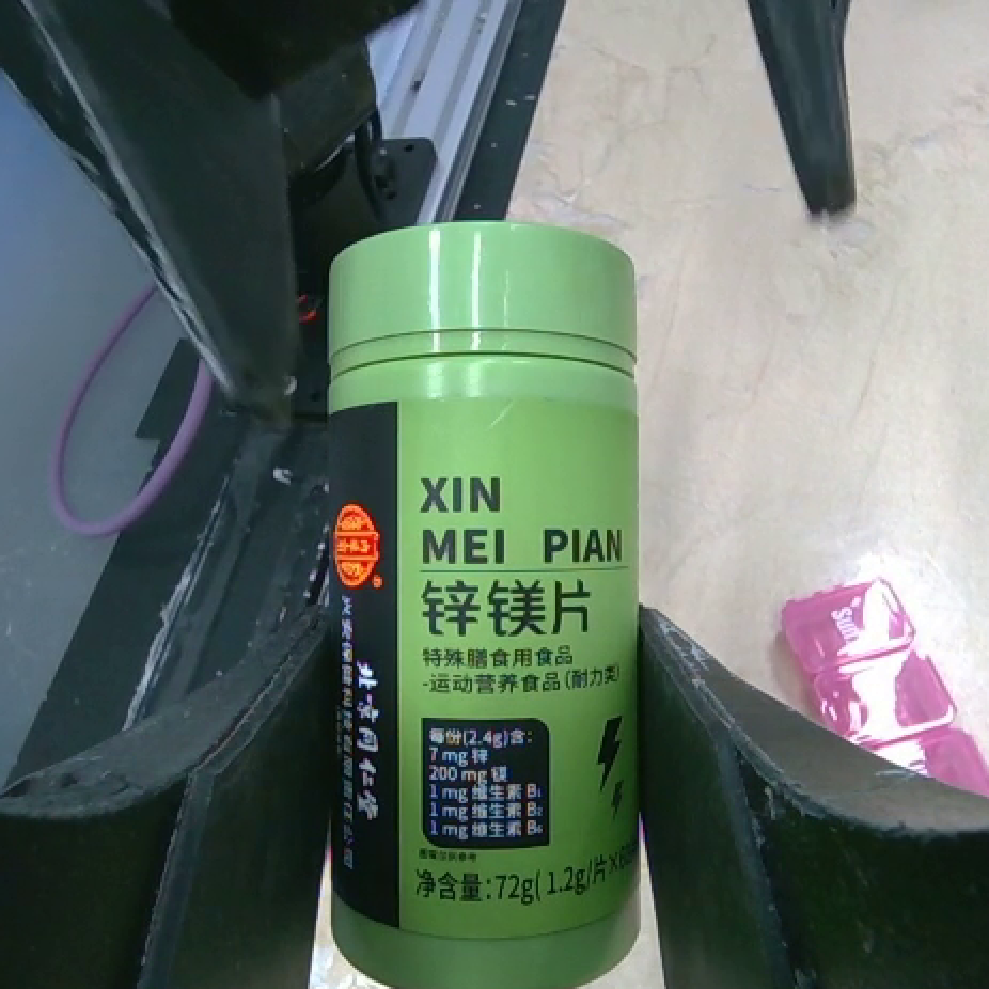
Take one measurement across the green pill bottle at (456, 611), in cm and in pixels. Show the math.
True span ≈ 4.4 cm
Opposite edges: (334, 612), (636, 611)
Span in pixels = √((636 - 334)² + (612 - 611)²) = 302 px
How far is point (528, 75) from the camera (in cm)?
52.2
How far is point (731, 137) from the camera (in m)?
0.452
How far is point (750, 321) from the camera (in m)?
0.389
